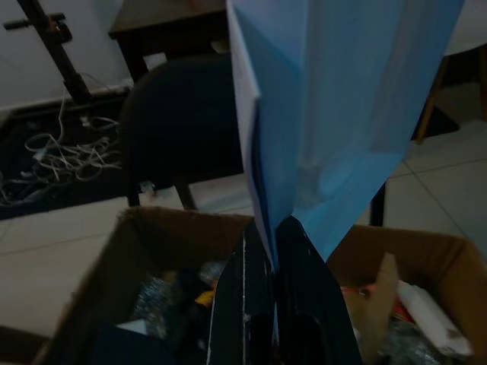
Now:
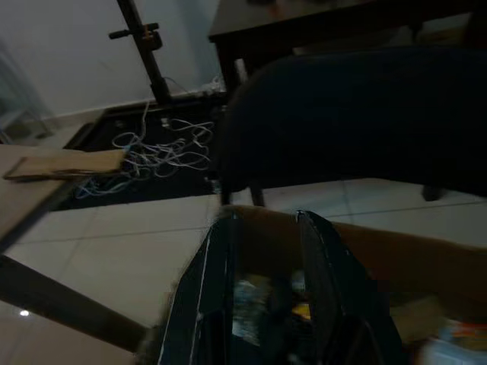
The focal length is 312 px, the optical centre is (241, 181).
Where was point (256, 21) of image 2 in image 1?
[160, 16]
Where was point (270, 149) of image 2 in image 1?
[172, 147]
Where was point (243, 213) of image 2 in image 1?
[145, 214]
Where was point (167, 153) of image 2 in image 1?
[90, 154]
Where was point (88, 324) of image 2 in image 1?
out of view
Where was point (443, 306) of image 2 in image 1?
hidden
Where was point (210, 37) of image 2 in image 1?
[110, 34]
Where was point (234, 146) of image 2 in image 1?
[136, 147]
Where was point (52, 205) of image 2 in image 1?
out of view
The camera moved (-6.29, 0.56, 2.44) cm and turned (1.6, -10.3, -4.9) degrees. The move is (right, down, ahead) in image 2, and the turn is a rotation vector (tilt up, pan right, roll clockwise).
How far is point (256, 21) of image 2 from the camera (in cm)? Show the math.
In image 1: (160, 16)
Lens distortion: small
Without the rotation = (160, 16) rotated by (-1.6, 10.3, 4.9) degrees = (232, 27)
Parallax in x = 232 - 256 = -24 px
Pixels from centre = 232 - 241 = -9 px
Depth = (focal length × move right - pixels from centre × move ahead) / parallax = (312 × (-6.29) - (-9) × 2.44) / (-24) = (-1962.48 - (-21.96)) / (-24) = -1940.52 / (-24) = 80.9 cm
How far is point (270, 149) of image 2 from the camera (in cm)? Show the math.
In image 1: (172, 147)
Lens distortion: small
Without the rotation = (172, 147) rotated by (-1.6, 10.3, 4.9) degrees = (232, 153)
Parallax in x = 232 - 270 = -38 px
Pixels from centre = 232 - 241 = -9 px
Depth = (focal length × move right - pixels from centre × move ahead) / parallax = (312 × (-6.29) - (-9) × 2.44) / (-38) = (-1962.48 - (-21.96)) / (-38) = -1940.52 / (-38) = 51.1 cm
